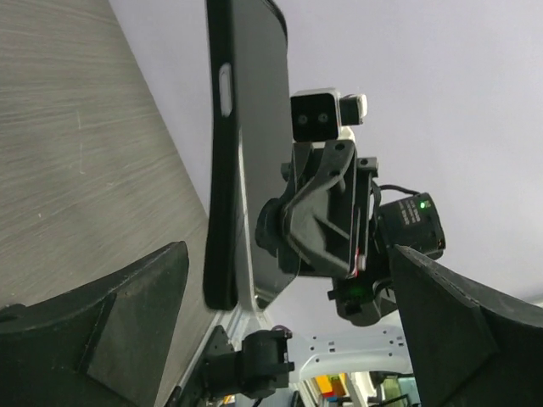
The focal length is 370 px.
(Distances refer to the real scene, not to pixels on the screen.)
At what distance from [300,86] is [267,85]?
1.843 ft

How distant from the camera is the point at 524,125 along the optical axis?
0.674m

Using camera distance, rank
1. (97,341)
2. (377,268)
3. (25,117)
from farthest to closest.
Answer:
1. (25,117)
2. (377,268)
3. (97,341)

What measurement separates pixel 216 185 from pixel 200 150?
0.647 meters

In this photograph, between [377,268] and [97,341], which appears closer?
[97,341]

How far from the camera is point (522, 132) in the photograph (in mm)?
679

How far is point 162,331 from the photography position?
0.398 ft

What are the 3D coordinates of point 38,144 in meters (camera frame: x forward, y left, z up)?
(0.445, 0.273, 0.069)

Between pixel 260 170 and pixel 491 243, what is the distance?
761mm

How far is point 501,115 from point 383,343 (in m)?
0.491

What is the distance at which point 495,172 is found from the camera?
71.0cm

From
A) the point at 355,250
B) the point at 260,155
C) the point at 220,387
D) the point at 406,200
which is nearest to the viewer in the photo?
the point at 260,155

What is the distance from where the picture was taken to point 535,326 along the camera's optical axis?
58mm

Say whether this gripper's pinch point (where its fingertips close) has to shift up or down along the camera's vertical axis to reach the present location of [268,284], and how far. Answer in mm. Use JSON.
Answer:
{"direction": "down", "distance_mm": 20}

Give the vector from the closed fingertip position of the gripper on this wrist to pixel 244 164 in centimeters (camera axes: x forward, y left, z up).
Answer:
(0.5, 1.7, 3.5)

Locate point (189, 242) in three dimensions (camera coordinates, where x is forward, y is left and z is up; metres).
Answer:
(0.691, 0.150, -0.072)

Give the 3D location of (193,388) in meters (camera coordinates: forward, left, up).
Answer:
(0.552, 0.116, -0.277)

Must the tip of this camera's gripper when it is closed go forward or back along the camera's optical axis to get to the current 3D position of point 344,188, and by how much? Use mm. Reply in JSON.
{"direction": "forward", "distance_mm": 113}

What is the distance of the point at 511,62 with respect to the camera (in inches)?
25.41

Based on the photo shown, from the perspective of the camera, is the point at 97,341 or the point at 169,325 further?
the point at 169,325

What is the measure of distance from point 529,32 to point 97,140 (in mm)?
753

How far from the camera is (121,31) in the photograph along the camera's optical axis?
0.709 meters

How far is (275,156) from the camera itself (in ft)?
0.644

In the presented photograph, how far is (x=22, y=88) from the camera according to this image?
1.476ft

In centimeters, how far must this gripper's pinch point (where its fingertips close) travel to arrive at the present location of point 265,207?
3.7

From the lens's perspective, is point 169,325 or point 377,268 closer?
point 169,325

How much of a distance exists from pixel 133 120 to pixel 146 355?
0.608 m
